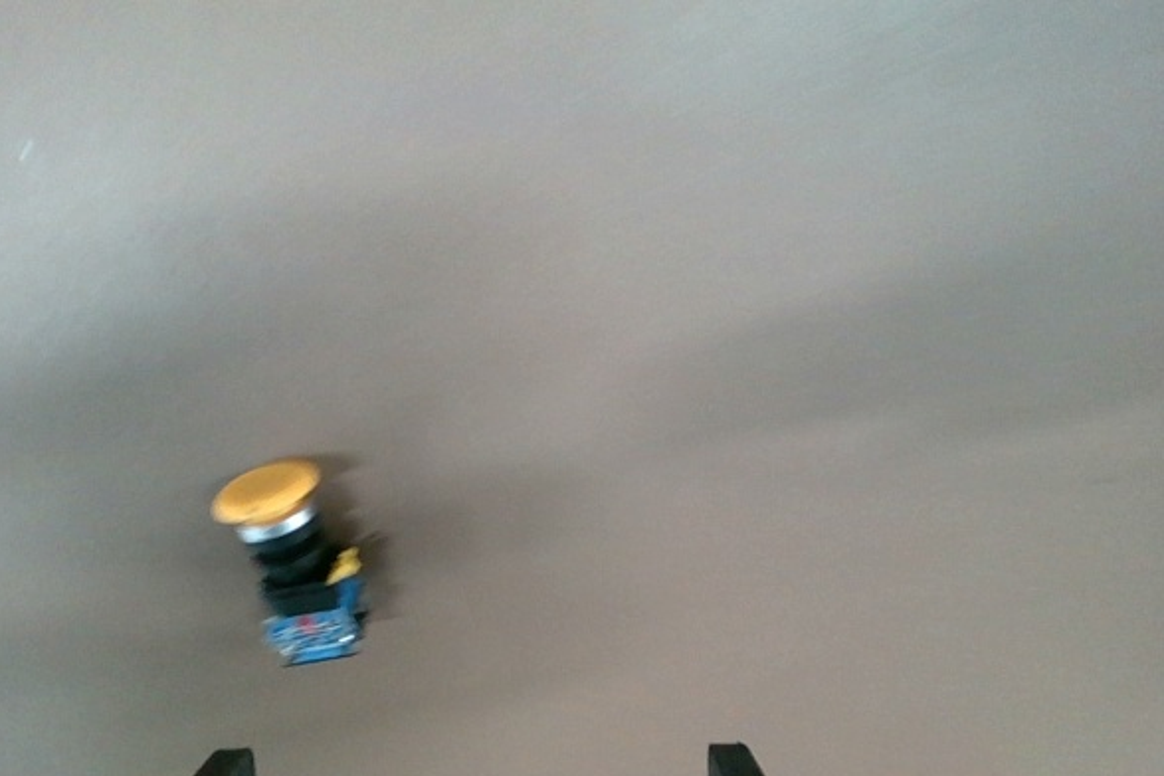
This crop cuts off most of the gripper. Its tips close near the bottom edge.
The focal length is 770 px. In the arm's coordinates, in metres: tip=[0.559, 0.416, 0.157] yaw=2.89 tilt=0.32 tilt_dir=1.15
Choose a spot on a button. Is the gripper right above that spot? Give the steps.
Button: at (293, 565)
Where the gripper would land: (525, 463)
Offset right in the image ~ -0.089 m
Offset up in the image ~ -0.031 m
Image right, in the arm's axes = (cos(yaw), sin(yaw)) = (cos(2.89), sin(2.89)) = (-0.969, 0.249)
Image up, in the arm's axes = (-sin(yaw), cos(yaw)) = (-0.249, -0.969)
Move = offset right * image right + offset up * image up = -0.089 * (-0.969, 0.249) + (-0.031) * (-0.249, -0.969) = (0.094, 0.008) m
Target = tip + move = (0.559, 0.416) + (0.094, 0.008) = (0.653, 0.424) m
Length of the move = sqrt(0.094**2 + 0.008**2) = 0.094 m
Lined up (within 0.02 m)? 0.094 >= 0.02, so no
